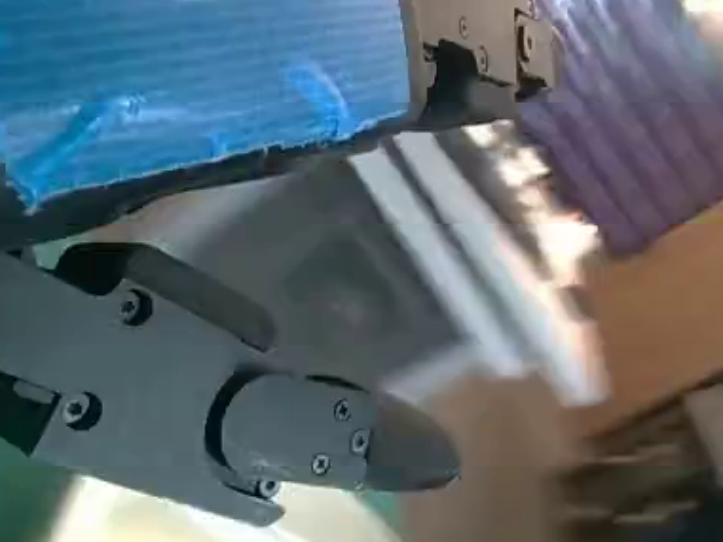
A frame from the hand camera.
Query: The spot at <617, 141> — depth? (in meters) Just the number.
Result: 1.26
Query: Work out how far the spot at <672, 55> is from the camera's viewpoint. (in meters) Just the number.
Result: 1.19
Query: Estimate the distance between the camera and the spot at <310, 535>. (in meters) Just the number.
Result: 0.39
